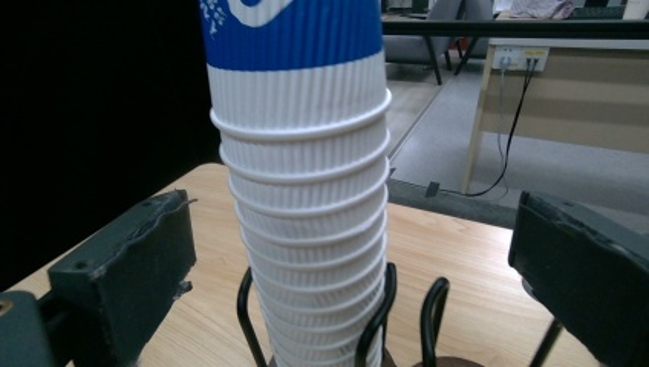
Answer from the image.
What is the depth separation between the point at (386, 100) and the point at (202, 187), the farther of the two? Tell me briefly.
Approximately 0.41 m.
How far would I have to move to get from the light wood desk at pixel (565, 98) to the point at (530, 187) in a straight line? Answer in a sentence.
The distance is about 0.55 m.
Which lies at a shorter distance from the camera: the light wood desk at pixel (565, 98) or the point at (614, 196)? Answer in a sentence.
The light wood desk at pixel (565, 98) is closer.
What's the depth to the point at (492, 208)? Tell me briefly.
1.50 m or so.
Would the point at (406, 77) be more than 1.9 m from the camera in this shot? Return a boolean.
true
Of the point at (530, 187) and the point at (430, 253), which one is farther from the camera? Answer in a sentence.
The point at (530, 187) sits farther back.
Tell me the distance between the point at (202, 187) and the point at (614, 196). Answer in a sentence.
I'd say 1.83 m.
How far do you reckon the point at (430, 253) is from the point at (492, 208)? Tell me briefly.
About 1.28 m, straight-line.
